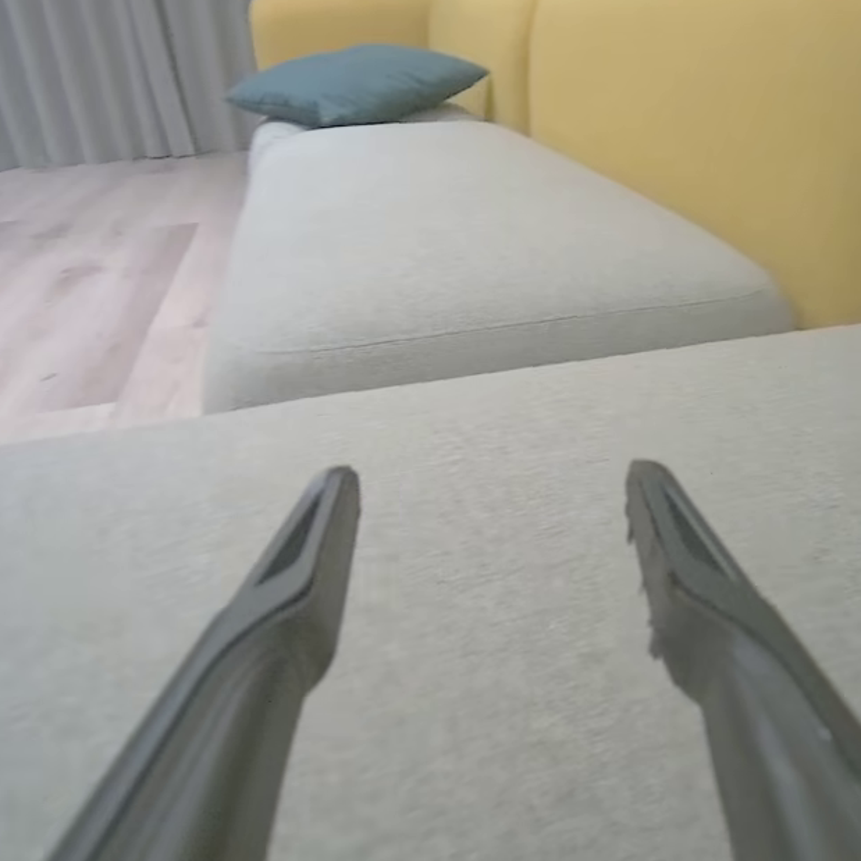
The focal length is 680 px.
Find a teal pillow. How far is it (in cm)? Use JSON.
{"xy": [355, 85], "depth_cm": 149.9}
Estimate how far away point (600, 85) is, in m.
1.107
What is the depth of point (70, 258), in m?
1.913
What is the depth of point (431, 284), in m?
0.613
